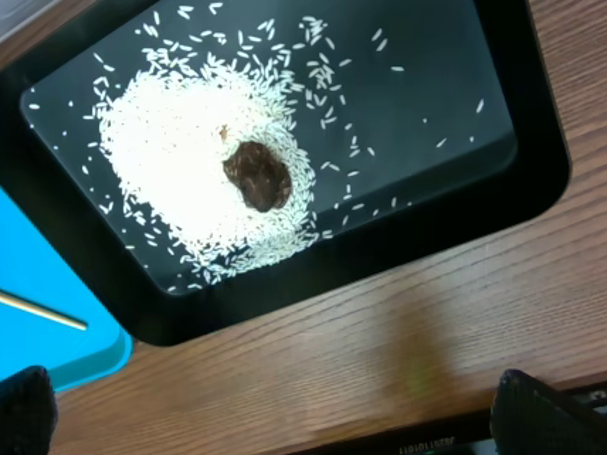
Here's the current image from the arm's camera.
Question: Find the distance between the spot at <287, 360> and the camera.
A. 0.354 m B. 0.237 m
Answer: A.

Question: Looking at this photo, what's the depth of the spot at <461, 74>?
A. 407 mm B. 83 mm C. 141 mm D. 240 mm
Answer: D.

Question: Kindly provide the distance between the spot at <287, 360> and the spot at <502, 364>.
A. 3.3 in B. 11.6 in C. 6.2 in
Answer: C.

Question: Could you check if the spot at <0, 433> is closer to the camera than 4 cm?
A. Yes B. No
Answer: B.

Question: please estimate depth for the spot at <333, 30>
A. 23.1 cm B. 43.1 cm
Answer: A.

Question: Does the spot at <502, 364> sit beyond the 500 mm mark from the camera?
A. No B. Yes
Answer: A.

